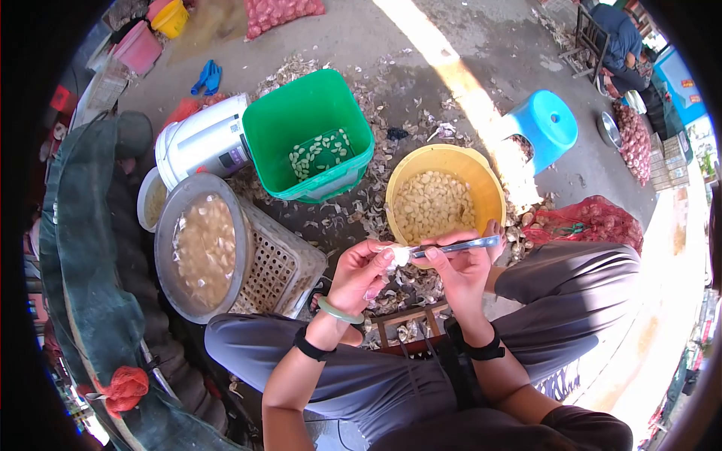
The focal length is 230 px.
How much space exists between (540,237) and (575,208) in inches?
7.08

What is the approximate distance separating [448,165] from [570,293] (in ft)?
1.909

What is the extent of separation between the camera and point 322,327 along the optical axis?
30.1cm

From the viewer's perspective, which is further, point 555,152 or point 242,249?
point 555,152

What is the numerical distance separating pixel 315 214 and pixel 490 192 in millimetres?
620

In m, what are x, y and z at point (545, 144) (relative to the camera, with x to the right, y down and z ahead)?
(0.614, -0.339, 0.620)

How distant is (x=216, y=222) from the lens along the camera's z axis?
1.635ft

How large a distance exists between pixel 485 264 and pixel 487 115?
93.4cm

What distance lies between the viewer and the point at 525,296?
1.284ft

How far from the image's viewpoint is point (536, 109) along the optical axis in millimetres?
597

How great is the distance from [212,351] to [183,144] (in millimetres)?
666

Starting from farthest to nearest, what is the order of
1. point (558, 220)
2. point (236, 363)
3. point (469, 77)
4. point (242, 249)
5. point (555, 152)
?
1. point (469, 77)
2. point (558, 220)
3. point (555, 152)
4. point (242, 249)
5. point (236, 363)

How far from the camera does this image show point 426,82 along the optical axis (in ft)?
2.909

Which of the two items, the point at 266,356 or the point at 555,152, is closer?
the point at 266,356

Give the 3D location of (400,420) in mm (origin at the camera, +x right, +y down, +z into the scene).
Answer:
(44, 336, 325)

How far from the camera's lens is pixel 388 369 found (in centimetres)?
43.7

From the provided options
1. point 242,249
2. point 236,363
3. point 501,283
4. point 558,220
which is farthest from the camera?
point 558,220

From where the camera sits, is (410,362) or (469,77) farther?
(469,77)

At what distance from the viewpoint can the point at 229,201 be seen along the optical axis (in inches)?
16.79

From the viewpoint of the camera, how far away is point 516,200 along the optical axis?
0.834 metres

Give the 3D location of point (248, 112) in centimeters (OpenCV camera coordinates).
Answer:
(-32.5, -31.9, 46.1)

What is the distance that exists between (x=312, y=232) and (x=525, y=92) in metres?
1.384

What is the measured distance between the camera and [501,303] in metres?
0.813
